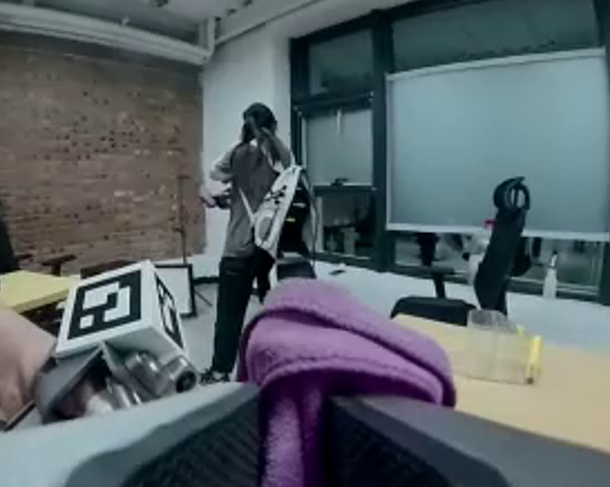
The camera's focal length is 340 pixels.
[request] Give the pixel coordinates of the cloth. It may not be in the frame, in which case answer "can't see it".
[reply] <305, 421>
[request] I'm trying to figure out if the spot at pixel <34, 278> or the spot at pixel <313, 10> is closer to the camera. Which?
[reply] the spot at pixel <34, 278>
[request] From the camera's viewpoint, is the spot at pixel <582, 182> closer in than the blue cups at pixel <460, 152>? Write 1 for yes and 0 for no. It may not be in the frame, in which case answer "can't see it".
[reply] can't see it
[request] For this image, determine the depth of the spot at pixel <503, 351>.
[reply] about 1.9 feet
